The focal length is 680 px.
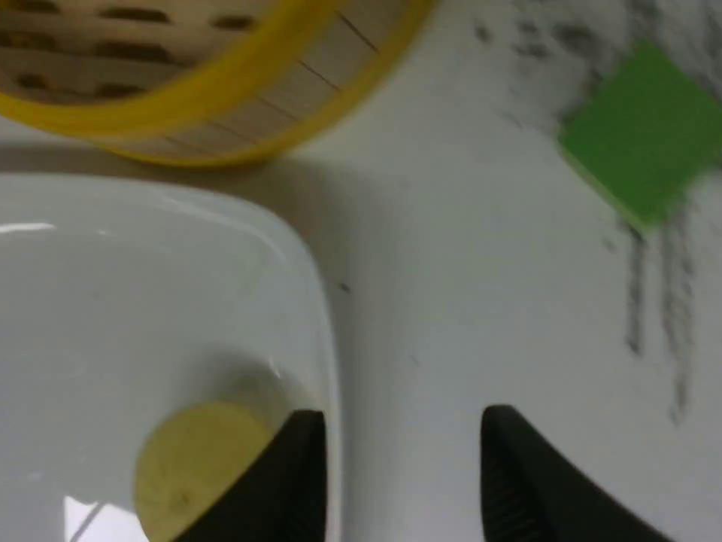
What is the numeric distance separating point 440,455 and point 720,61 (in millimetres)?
160

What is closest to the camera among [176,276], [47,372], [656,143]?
[656,143]

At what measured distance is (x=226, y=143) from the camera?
24.2 centimetres

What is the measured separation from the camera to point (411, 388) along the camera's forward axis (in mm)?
249

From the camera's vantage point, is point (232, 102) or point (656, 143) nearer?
point (656, 143)

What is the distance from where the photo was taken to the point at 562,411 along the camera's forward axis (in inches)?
9.06

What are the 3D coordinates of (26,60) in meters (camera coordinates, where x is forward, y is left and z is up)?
(0.271, 0.130, 0.082)

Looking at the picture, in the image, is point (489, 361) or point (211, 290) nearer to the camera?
point (489, 361)

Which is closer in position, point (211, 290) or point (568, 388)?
point (568, 388)

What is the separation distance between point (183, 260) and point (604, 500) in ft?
0.719

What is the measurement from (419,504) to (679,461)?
0.294 feet

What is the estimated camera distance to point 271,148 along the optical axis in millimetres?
261

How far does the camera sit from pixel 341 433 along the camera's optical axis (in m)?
0.255

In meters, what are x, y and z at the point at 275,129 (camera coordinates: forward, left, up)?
(0.248, 0.031, 0.051)

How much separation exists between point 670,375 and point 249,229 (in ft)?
0.493

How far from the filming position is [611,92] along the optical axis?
7.58 inches

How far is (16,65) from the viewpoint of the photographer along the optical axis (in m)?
0.269

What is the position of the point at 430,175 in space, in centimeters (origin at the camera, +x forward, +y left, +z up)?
(24.8, -2.5, 3.5)

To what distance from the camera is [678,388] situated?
0.714 feet

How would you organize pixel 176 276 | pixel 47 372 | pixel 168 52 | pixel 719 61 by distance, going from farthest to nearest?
pixel 47 372 → pixel 176 276 → pixel 168 52 → pixel 719 61

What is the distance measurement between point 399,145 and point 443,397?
9.3 cm

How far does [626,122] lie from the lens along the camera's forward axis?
191 millimetres

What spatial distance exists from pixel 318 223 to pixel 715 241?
138 millimetres
